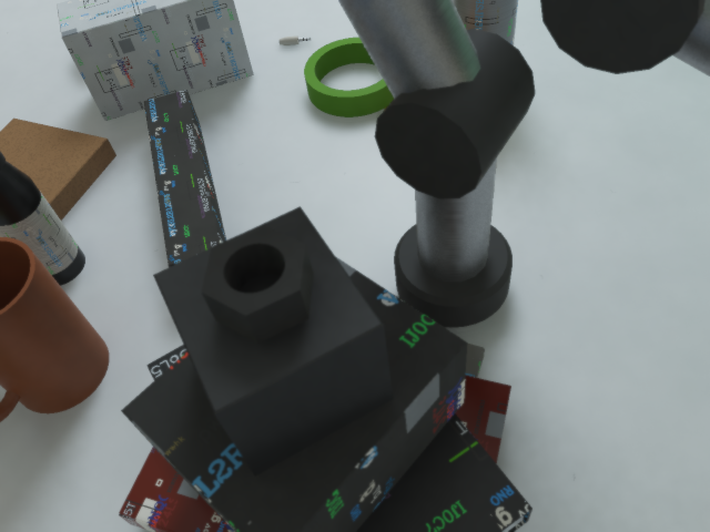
Q: Say the depth of the point at column 264, row 520.
1: 22 inches 2: 16 inches 3: 8 inches 4: 11 inches
A: 4
Q: how far between the point at column 443, row 411 and the box seen at column 182, row 177
1: 12 inches 2: 7 inches
A: 1
Q: is the box seen at column 182, row 177 more distant from the lens than the point at column 316, row 101
1: No 2: Yes
A: 1
Q: Depth of the point at column 246, row 2 minus depth of the point at column 443, row 411?
1: 30 inches 2: 17 inches
A: 2
Q: At what distance from the camera does the point at column 237, row 59 appear?
1: 12 inches 2: 6 inches 3: 26 inches 4: 56 inches
A: 3
